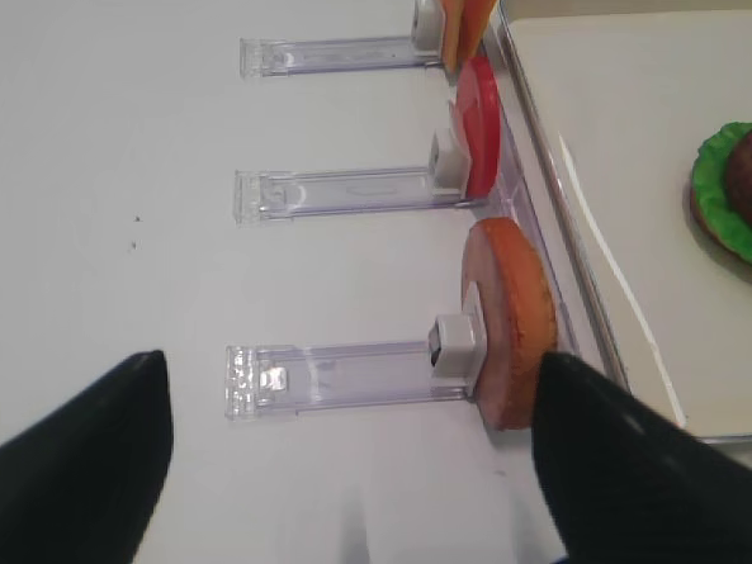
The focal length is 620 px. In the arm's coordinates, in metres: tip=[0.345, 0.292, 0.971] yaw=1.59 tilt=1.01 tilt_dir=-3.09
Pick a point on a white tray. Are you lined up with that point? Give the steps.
White tray: pixel (632, 70)
Going straight down, the gripper lands at: (369, 555)
Gap right in the image ≈ 0.205 m
Gap up in the image ≈ 0.325 m
Image right, in the arm's axes = (cos(yaw), sin(yaw)) = (cos(1.59), sin(1.59)) = (-0.019, 1.000)
Image up, in the arm's axes = (-sin(yaw), cos(yaw)) = (-1.000, -0.019)
Move = gap right × image right + gap up × image up = 0.205 × (-0.019, 1.000) + 0.325 × (-1.000, -0.019) = (-0.329, 0.199) m
New position = tip + move = (0.345, 0.292) + (-0.329, 0.199) = (0.016, 0.491) m
Length of the move = √((-0.329)² + 0.199²) = 0.385 m
Lined up (within 0.02 m)? 0.385 ≥ 0.02, so no
